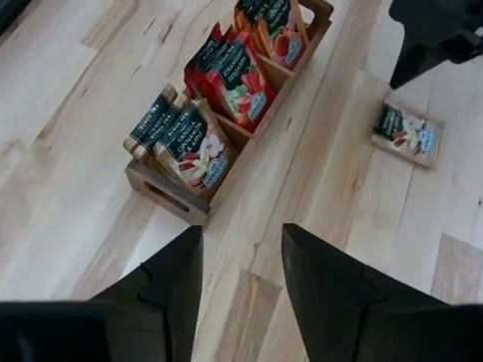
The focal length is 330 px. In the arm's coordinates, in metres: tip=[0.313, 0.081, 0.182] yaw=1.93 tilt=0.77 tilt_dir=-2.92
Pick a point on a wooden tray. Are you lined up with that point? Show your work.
Wooden tray: pixel (176, 199)
Where the gripper would land if it went straight down: (201, 293)
Offset right in the picture ≈ -0.024 m
Offset up in the picture ≈ 0.060 m
Picture right, in the arm's axes = (cos(yaw), sin(yaw)) = (cos(1.93), sin(1.93)) = (-0.352, 0.936)
Picture up, in the arm's axes = (-sin(yaw), cos(yaw)) = (-0.936, -0.352)
Move = offset right × picture right + offset up × picture up = -0.024 × (-0.352, 0.936) + 0.060 × (-0.936, -0.352) = (-0.048, -0.044) m
Target = tip + move = (0.313, 0.081) + (-0.048, -0.044) = (0.265, 0.037) m
Distance to move = √((-0.048)² + (-0.044)²) = 0.065 m
Lined up (within 0.02 m)? 0.065 ≥ 0.02, so no
